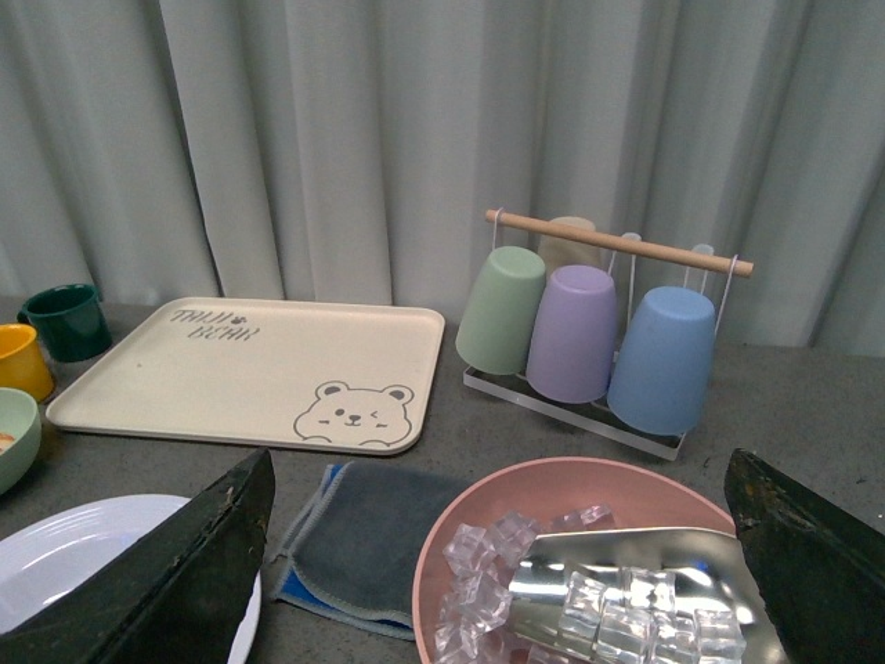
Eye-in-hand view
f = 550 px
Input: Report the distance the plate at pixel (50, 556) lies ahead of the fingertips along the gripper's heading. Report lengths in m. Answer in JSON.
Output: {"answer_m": 0.19}
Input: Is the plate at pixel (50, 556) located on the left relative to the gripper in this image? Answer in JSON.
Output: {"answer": true}
